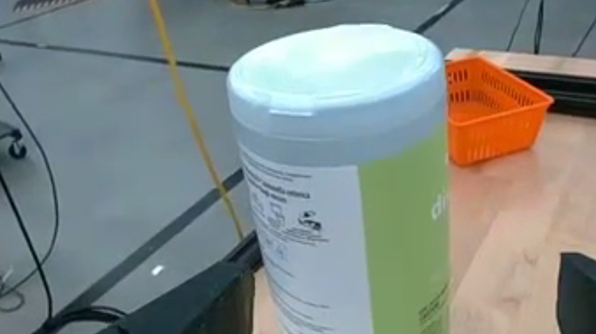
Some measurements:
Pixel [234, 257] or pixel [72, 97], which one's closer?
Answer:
pixel [234, 257]
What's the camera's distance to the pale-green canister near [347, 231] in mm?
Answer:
about 264 mm
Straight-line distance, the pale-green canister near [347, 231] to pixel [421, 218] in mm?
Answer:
about 39 mm
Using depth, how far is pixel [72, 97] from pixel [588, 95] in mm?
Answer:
about 3116 mm
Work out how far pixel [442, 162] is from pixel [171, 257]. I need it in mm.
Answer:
about 1715 mm
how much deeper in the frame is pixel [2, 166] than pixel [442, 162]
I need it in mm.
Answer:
about 2395 mm
